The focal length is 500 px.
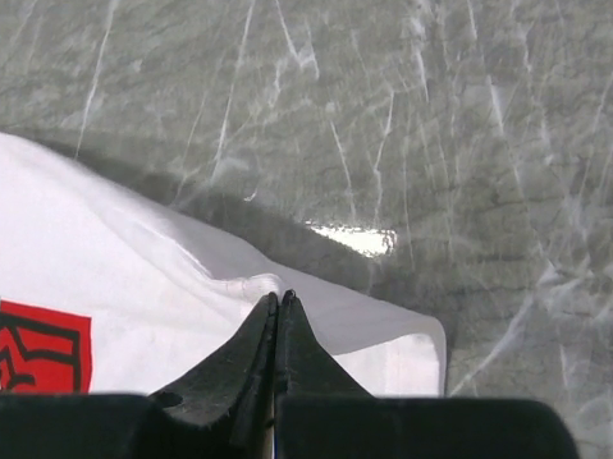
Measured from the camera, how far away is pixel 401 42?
0.777ft

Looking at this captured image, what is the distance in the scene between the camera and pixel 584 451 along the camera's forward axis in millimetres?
192

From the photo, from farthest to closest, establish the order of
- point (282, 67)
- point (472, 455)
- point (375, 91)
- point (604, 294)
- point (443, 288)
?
point (282, 67) > point (375, 91) > point (443, 288) > point (604, 294) > point (472, 455)

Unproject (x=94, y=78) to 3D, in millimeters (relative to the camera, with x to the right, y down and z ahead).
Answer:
(-141, -100, 333)

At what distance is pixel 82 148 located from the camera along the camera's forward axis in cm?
33.4

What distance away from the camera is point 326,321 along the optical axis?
23.2cm

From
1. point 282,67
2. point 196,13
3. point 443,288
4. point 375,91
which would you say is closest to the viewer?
point 443,288

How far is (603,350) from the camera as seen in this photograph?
0.629 feet

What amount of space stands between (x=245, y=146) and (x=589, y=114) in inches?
6.39

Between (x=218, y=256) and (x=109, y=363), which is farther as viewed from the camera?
(x=109, y=363)

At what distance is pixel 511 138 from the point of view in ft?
0.697

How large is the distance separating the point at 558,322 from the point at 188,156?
208 mm

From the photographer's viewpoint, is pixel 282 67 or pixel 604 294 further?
pixel 282 67

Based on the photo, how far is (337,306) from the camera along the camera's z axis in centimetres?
23.3

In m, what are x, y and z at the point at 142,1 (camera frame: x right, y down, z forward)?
(-0.103, -0.143, 0.316)

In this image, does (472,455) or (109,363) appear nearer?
(472,455)

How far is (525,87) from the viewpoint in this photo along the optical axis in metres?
0.211

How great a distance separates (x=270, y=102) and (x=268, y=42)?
33 mm

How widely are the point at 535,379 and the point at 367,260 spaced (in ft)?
0.283

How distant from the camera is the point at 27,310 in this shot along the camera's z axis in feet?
1.144

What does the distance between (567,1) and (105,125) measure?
265 millimetres

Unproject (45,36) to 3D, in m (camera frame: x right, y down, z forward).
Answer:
(-0.188, -0.139, 0.360)
